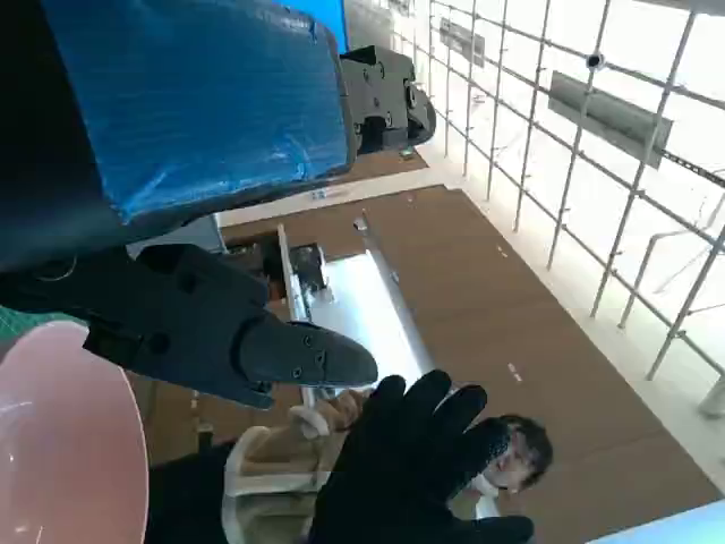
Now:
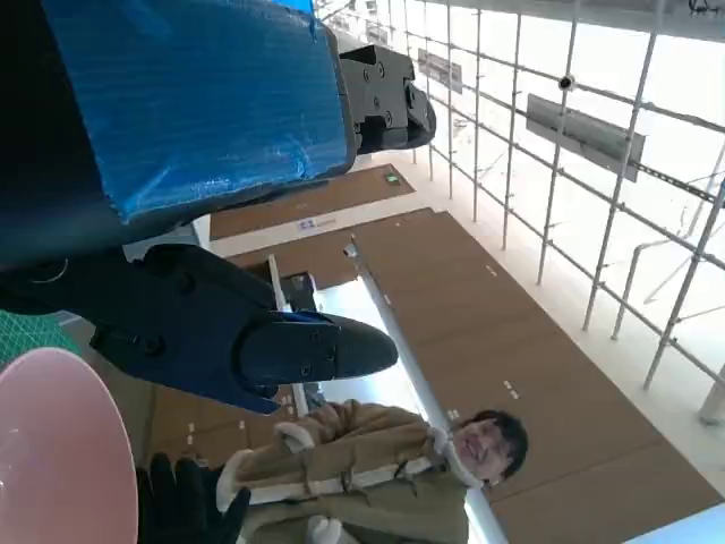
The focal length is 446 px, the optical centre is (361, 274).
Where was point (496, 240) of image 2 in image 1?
[509, 221]
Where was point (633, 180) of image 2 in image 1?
[656, 167]
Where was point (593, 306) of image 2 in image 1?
[602, 293]
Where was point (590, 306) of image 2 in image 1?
[600, 293]
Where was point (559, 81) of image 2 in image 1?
[587, 58]
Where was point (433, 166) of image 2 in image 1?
[448, 141]
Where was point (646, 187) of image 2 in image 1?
[668, 175]
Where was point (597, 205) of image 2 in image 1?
[616, 191]
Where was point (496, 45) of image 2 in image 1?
[523, 18]
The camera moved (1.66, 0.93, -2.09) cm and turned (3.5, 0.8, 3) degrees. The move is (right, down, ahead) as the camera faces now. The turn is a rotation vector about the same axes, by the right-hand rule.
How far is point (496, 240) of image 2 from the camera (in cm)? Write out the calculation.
In image 1: (509, 221)
Lens distortion: small
With the camera's turn undone = (509, 221) rotated by (-3.5, -0.8, -3) degrees = (499, 241)
Shift in x = 499 - 496 = 3 px, too small to triangulate
Depth by eye: about 364.1 cm
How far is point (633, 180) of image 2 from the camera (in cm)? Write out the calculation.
In image 1: (656, 167)
Lens distortion: small
With the camera's turn undone = (656, 167) rotated by (-3.5, -0.8, -3) degrees = (638, 182)
Shift in x = 638 - 633 = 5 px, too small to triangulate
Depth by eye: about 265.8 cm
